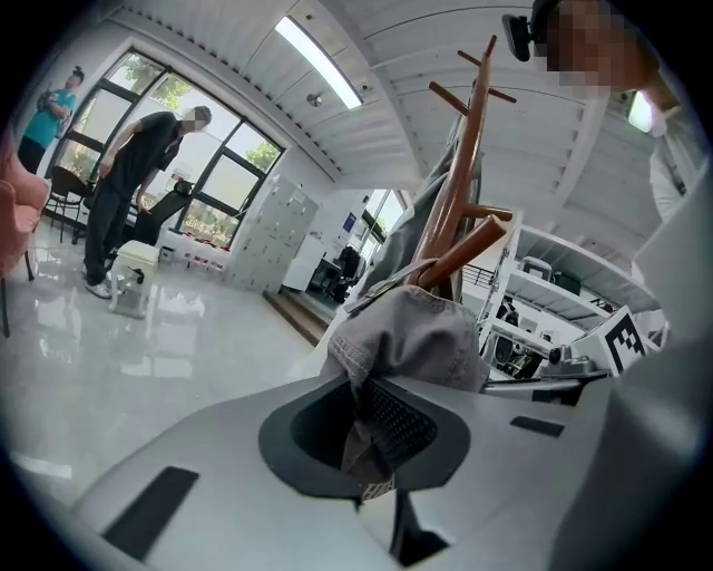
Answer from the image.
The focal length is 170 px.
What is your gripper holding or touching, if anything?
A grey fabric item.
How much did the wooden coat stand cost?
Can't tell from the photo.
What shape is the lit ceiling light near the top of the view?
A long, thin rectangle.
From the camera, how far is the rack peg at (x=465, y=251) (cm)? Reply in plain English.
That's 12cm.
